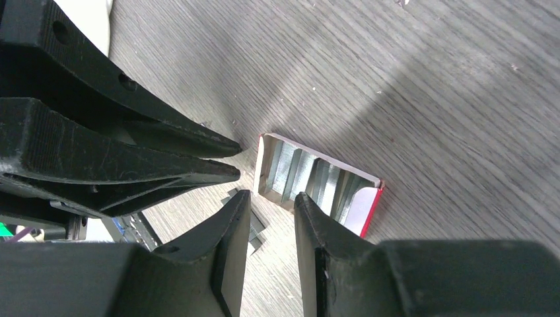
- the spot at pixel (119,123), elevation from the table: 7 cm.
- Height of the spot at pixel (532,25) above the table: 0 cm.
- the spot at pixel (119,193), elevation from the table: 7 cm.
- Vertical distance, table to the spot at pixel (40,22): 9 cm.
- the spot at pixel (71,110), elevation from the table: 8 cm.
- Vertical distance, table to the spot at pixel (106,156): 9 cm.
